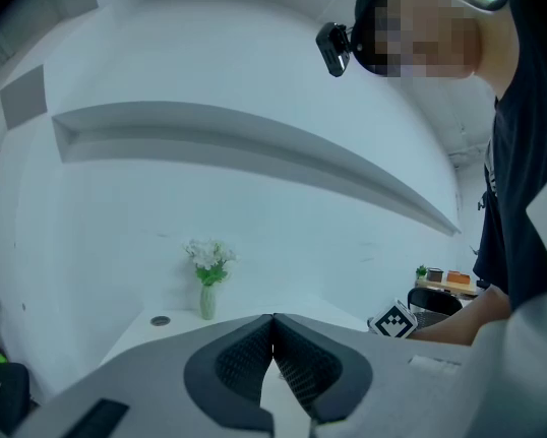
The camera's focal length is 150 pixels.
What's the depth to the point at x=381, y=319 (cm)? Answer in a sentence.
It's about 21.4cm away.
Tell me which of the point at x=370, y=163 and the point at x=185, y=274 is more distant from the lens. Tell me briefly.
Probably the point at x=370, y=163.
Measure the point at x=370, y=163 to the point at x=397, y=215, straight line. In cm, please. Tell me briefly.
approx 62.3cm
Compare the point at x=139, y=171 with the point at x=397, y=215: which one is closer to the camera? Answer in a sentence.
Pretty sure it's the point at x=139, y=171.
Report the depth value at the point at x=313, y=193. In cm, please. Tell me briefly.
Approximately 73.2cm.
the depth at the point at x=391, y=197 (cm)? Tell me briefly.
101.4cm, roughly.
